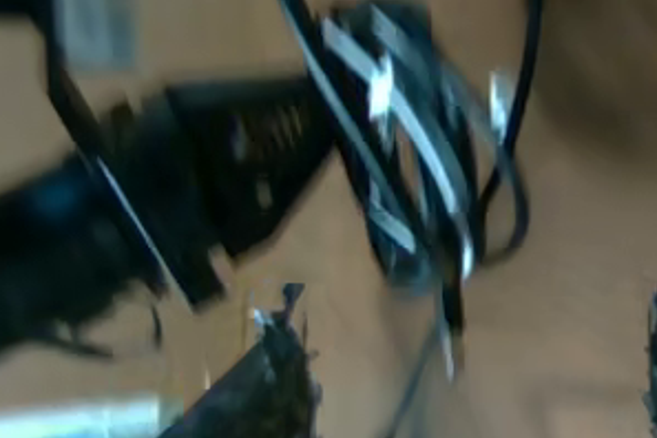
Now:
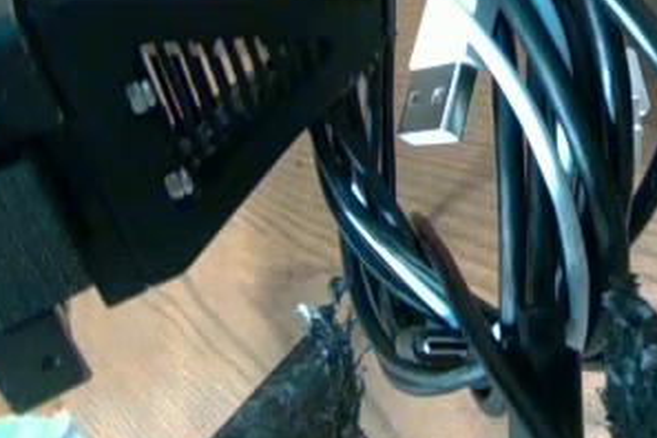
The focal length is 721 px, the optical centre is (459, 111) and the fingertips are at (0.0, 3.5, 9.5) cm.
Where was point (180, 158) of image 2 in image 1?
[264, 182]
